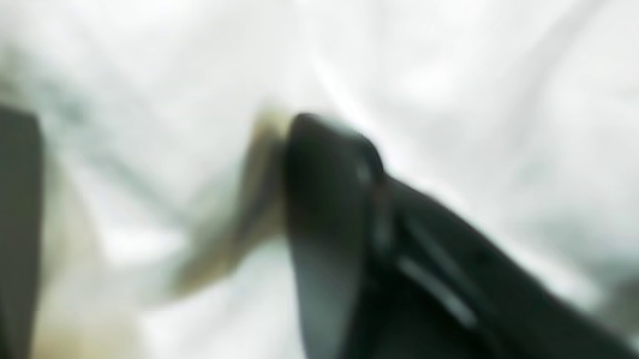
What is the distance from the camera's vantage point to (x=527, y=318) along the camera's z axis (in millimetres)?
74

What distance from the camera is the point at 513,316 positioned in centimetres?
7.4

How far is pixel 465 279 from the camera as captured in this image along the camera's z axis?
8.0 centimetres

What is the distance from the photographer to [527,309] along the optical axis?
0.076 meters

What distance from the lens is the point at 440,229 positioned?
0.089m
